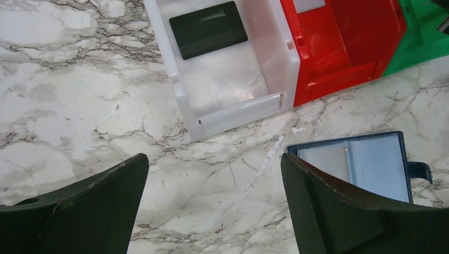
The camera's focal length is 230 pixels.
**Is my end effector aligned on the white bin at (234, 83) inside 2.5 centimetres?**
no

**How far does the hand have to reach forward to get level with the white bin at (234, 83) in centimeters?**
approximately 14.3 centimetres

